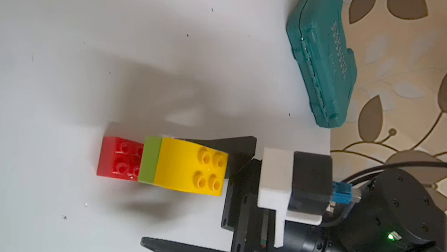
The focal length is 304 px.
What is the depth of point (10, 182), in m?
0.21
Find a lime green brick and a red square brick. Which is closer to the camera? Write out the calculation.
Lime green brick: at (151, 159), depth: about 22.7 cm
Red square brick: at (119, 157), depth: about 25.6 cm
Depths: 22.7 < 25.6
Closer to the camera: lime green brick
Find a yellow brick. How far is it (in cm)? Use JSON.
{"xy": [191, 170], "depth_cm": 21.9}
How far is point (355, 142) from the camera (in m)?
0.79
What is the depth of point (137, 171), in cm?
26.8
